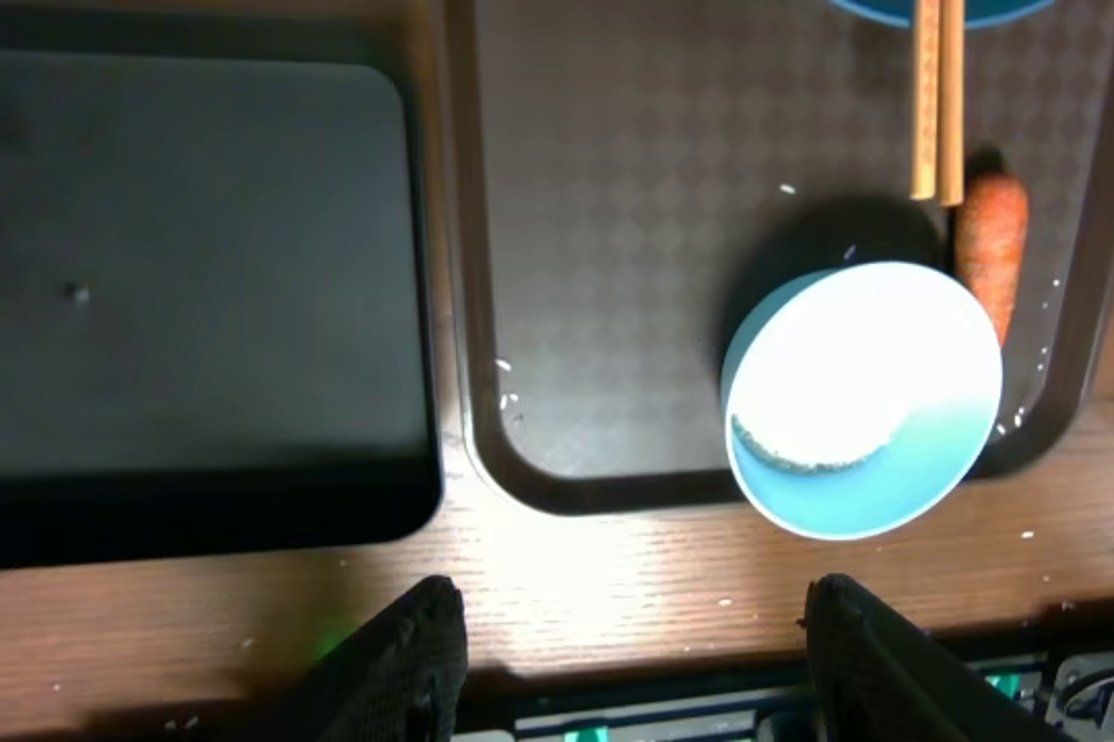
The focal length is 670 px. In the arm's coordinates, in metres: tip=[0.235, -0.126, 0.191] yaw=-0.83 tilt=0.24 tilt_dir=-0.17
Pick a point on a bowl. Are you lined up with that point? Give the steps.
Bowl: at (879, 320)
Spot straight below the gripper: (537, 310)
Gap right in the picture ~ 0.152 m
Gap up in the picture ~ -0.006 m
Picture right, in the arm's axes = (cos(yaw), sin(yaw)) = (cos(-0.83), sin(-0.83)) = (0.675, -0.738)
Picture up, in the arm's axes = (-sin(yaw), cos(yaw)) = (0.738, 0.675)
Move = gap right * picture right + gap up * picture up = 0.152 * (0.675, -0.738) + (-0.006) * (0.738, 0.675) = (0.098, -0.116) m
Target = tip + move = (0.235, -0.126) + (0.098, -0.116) = (0.333, -0.242) m
Distance to move = sqrt(0.098**2 + (-0.116)**2) = 0.152 m
Lined up (within 0.02 m)? 0.152 >= 0.02, so no
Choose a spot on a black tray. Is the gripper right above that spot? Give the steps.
Black tray: at (201, 421)
Spot straight below the gripper: (537, 310)
Gap right in the picture ~ -0.138 m
Gap up in the picture ~ -0.043 m
Picture right, in the arm's axes = (cos(yaw), sin(yaw)) = (cos(-0.83), sin(-0.83)) = (0.675, -0.738)
Picture up, in the arm's axes = (-sin(yaw), cos(yaw)) = (0.738, 0.675)
Move = gap right * picture right + gap up * picture up = -0.138 * (0.675, -0.738) + (-0.043) * (0.738, 0.675) = (-0.125, 0.073) m
Target = tip + move = (0.235, -0.126) + (-0.125, 0.073) = (0.110, -0.053) m
Distance to move = sqrt((-0.125)**2 + 0.073**2) = 0.145 m
Lined up (within 0.02 m)? 0.145 >= 0.02, so no
